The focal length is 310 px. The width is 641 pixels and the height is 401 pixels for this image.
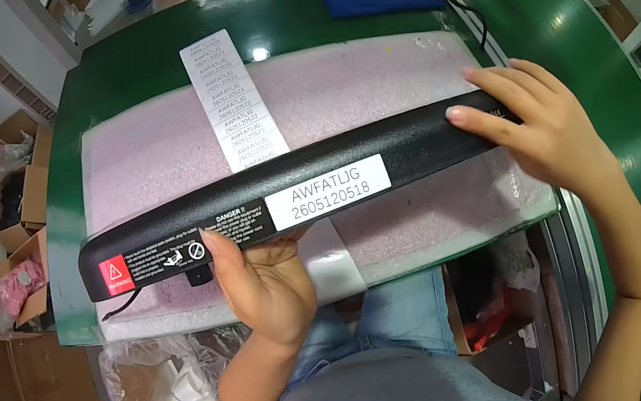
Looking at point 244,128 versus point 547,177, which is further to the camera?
point 244,128

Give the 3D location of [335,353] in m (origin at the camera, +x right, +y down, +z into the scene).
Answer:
(0.025, 0.259, 0.471)

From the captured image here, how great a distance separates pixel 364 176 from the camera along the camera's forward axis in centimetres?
17.3

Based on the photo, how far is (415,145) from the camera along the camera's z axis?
0.175m

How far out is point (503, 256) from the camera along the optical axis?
0.952 meters

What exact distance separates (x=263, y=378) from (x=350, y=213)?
7.59 inches

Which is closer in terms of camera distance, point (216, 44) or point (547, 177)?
point (547, 177)

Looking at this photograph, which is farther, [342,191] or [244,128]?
[244,128]

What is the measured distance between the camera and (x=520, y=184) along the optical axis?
352 mm

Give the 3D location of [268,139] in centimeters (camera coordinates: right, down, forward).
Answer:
(-6.5, -7.5, 37.3)

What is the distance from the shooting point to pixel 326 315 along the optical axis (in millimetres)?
550

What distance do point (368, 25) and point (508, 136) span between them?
1.273 feet

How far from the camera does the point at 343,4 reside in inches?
17.99

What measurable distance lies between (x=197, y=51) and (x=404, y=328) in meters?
0.577

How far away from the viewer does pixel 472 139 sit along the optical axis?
17.6 cm

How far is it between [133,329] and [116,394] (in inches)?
23.87

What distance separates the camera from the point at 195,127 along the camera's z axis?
378 millimetres

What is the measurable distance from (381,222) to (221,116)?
0.796 feet

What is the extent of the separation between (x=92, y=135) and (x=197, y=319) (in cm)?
35.3

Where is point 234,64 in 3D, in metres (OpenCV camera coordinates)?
(-0.119, -0.188, 0.380)

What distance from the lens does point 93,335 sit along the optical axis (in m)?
0.319
